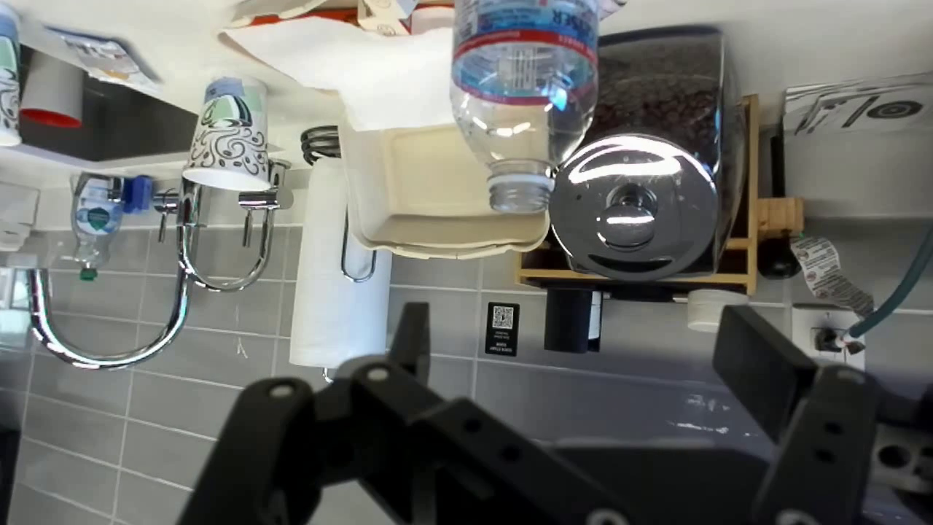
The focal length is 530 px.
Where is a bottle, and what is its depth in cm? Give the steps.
Location: (522, 71)
Edges: (452, 105), (593, 107)
Span in pixels = √((593 − 452)² + (107 − 105)²) = 141 px
True span ≈ 5.9 cm
Depth = focal length × true span / span in pixels = 530 × 5.9 / 141 = 22.2 cm
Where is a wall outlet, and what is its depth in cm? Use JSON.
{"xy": [814, 318], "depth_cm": 59.7}
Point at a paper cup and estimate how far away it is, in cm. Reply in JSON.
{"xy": [228, 159], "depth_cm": 55.2}
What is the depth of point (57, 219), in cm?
134.0
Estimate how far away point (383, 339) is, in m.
0.757
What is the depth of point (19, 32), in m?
0.511
